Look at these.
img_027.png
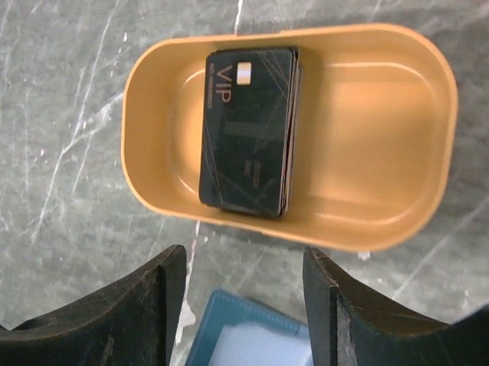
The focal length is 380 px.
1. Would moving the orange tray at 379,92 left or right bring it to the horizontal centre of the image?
left
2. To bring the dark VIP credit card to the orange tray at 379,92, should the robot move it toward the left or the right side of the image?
right
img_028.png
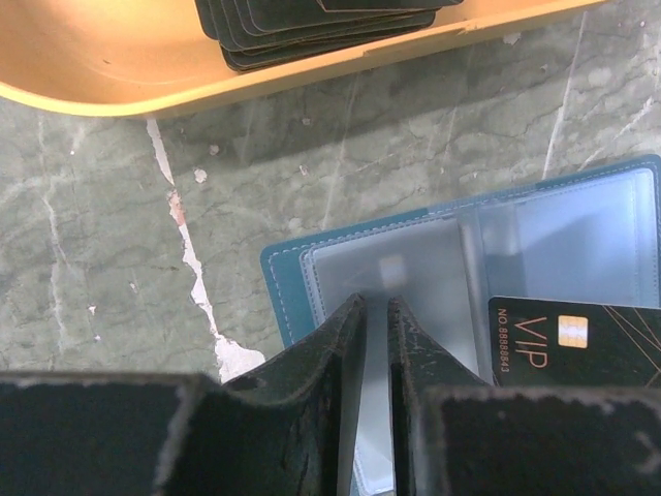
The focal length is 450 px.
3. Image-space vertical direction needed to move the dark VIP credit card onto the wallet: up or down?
up
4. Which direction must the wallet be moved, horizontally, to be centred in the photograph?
left
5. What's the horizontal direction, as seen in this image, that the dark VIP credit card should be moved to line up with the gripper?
left
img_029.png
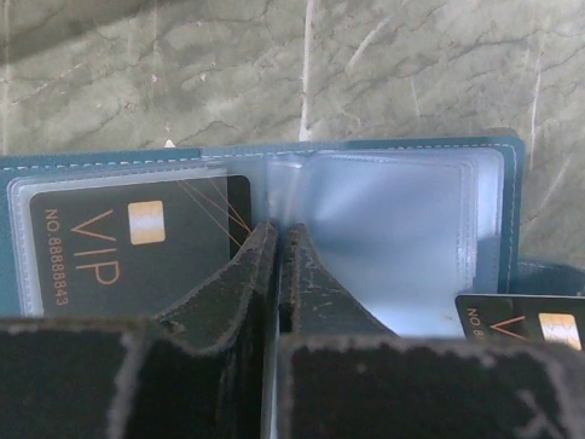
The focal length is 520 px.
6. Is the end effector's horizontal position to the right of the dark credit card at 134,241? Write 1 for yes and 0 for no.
1
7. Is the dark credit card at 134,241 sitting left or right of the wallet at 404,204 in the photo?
left
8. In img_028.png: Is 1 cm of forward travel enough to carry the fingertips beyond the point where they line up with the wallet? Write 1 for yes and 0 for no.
0
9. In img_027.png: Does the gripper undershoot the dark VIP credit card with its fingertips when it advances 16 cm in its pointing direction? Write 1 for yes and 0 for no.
0
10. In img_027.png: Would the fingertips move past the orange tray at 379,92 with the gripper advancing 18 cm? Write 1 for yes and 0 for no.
1
